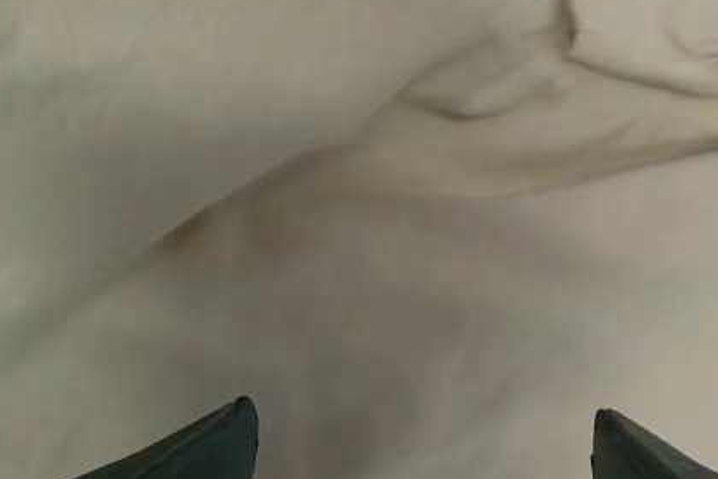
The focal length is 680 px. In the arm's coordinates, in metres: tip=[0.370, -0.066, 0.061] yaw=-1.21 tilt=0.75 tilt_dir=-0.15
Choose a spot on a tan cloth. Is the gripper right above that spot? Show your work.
Tan cloth: at (442, 266)
Going straight down, the gripper lands at: (357, 364)
Gap right in the image ≈ 0.025 m
Gap up in the image ≈ 0.027 m
Image right, in the arm's axes = (cos(yaw), sin(yaw)) = (cos(-1.21), sin(-1.21)) = (0.353, -0.936)
Image up, in the arm's axes = (-sin(yaw), cos(yaw)) = (0.936, 0.353)
Move = gap right × image right + gap up × image up = 0.025 × (0.353, -0.936) + 0.027 × (0.936, 0.353) = (0.034, -0.014) m
Goal = tip + move = (0.370, -0.066) + (0.034, -0.014) = (0.404, -0.080) m
Distance to move = √(0.034² + (-0.014)²) = 0.037 m
Lined up (within 0.02 m)? 0.037 ≥ 0.02, so no
